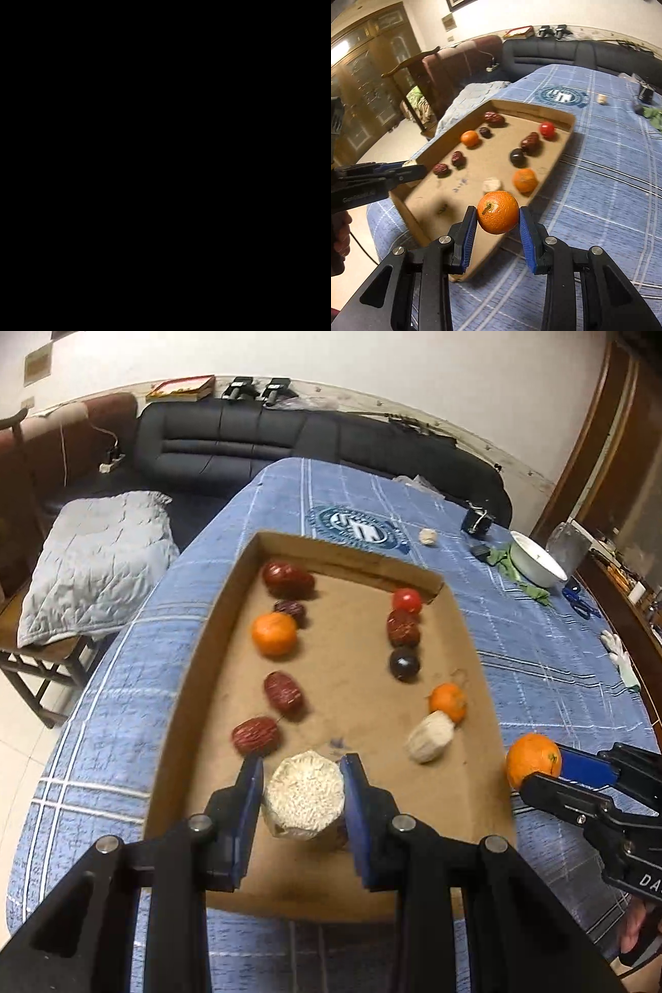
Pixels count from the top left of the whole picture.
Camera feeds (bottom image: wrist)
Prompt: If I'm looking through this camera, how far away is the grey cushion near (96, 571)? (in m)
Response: 0.47 metres, roughly.

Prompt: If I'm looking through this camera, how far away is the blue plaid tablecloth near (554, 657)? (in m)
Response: 0.36 metres, roughly.

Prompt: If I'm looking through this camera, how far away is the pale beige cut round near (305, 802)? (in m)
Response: 0.10 metres, roughly.

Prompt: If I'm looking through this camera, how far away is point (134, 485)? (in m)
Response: 0.98 metres, roughly.

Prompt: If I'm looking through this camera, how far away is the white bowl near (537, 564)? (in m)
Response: 0.47 metres, roughly.

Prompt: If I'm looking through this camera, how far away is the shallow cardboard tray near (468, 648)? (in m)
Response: 0.25 metres, roughly.

